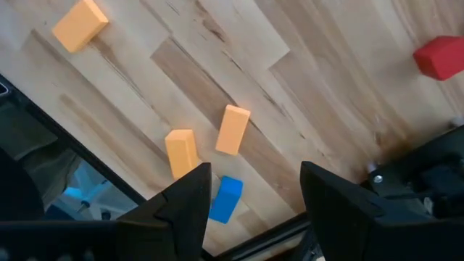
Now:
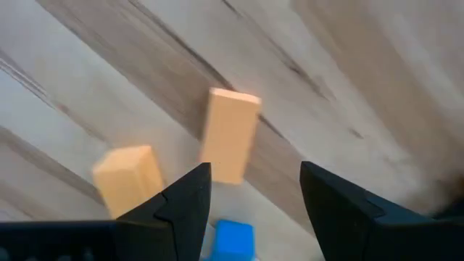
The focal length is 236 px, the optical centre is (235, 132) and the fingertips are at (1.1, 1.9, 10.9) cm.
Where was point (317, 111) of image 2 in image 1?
[280, 121]
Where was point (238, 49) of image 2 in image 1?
[241, 87]
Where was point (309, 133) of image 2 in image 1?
[276, 132]
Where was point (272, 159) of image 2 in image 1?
[255, 144]
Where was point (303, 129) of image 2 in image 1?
[273, 130]
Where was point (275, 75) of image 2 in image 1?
[259, 101]
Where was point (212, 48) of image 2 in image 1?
[228, 85]
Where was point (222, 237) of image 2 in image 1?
[224, 187]
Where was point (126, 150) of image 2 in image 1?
[180, 130]
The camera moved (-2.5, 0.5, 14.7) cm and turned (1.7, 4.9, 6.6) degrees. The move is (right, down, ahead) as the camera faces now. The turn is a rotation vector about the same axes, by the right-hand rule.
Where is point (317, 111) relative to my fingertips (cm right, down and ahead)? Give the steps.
Same point in image 1: (280, 121)
Lens distortion: small
Without the rotation = (280, 121) rotated by (-1.7, -4.9, -6.6) degrees = (258, 124)
Parallax in x = 258 − 317 = -59 px
Pixels from centre = 258 − 235 = 23 px
Depth = (focal length × move right − pixels from centre × move ahead) ÷ parallax = (236 × (-2.5) − 23 × 14.7) ÷ (-59) = (-590 − 338.1) ÷ (-59) = -928.1 ÷ (-59) = 15.7 cm
Right of the camera = (x − centre x) × depth ÷ focal length = (317 − 235) × 15.7 ÷ 236 = 5.5 cm
Down from the camera = (y − centre y) × depth ÷ focal length = (111 − 132) × 15.7 ÷ 236 = -1.4 cm
Offset = (right, down, depth) − fingertips = (5.5, -1.4, 15.7) − (1.1, 1.9, 10.9) = (4.4, -3.3, 4.8) cm
Would the fingertips close on that exact spot? no
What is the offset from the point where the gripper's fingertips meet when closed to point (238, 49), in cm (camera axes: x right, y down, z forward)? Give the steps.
Same point in image 1: (241, 87)
Lens distortion: small
Without the rotation = (241, 87) rotated by (-1.7, -4.9, -6.6) degrees = (216, 95)
Parallax in y = 95 − 49 = 46 px
Pixels from centre = 95 − 132 = -37 px
Depth = (focal length × move down − pixels from centre × move ahead) ÷ parallax = (236 × 0.5 − (-37) × 14.7) ÷ 46 = (118 − (-543.9)) ÷ 46 = 661.9 ÷ 46 = 14.4 cm
Right of the camera = (x − centre x) × depth ÷ focal length = (238 − 235) × 14.4 ÷ 236 = 0.2 cm
Down from the camera = (y − centre y) × depth ÷ focal length = (49 − 132) × 14.4 ÷ 236 = -5.1 cm
Offset = (right, down, depth) − fingertips = (0.2, -5.1, 14.4) − (1.1, 1.9, 10.9) = (-0.9, -7.0, 3.5) cm
Would the fingertips close on that exact spot? no
